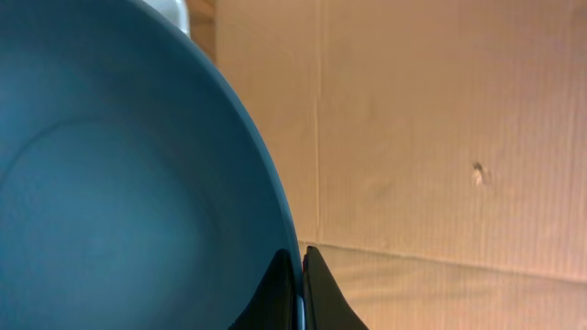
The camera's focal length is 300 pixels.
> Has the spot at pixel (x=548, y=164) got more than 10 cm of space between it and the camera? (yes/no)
yes
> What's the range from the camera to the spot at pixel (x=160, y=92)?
11.8 cm
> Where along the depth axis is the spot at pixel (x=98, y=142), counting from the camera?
12.7 cm
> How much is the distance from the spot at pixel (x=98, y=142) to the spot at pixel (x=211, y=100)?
5.6 cm
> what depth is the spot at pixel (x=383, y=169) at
37.9 cm
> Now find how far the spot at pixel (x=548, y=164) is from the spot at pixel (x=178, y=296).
36.5 cm
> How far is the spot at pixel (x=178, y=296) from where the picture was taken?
13.1 cm
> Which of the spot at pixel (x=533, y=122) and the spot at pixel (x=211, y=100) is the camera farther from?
the spot at pixel (x=533, y=122)
